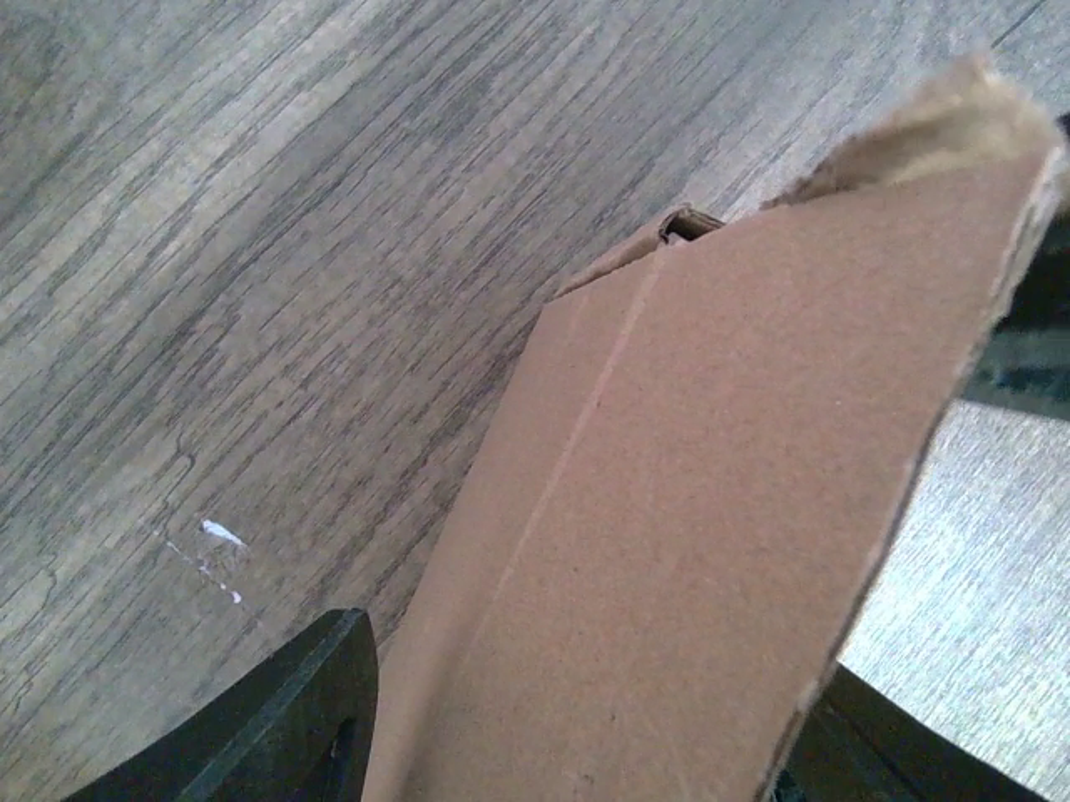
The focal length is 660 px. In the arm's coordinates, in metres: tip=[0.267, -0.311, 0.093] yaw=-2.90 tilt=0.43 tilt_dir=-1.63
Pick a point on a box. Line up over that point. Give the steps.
Box: pixel (666, 535)
Spot straight below the gripper: (545, 645)
Error right in the picture ≈ 0.009 m
Error up in the picture ≈ 0.023 m
Picture right, in the arm's axes = (cos(yaw), sin(yaw)) = (cos(-2.90), sin(-2.90)) = (-0.971, -0.239)
Picture up, in the arm's axes = (-sin(yaw), cos(yaw)) = (0.239, -0.971)
Move = error right × picture right + error up × picture up = 0.009 × (-0.971, -0.239) + 0.023 × (0.239, -0.971) = (-0.003, -0.024) m
Goal = tip + move = (0.267, -0.311) + (-0.003, -0.024) = (0.264, -0.335) m
Length of the move = √((-0.003)² + (-0.024)²) = 0.024 m
Lined up already (within 0.02 m)? 0.024 ≥ 0.02, so no
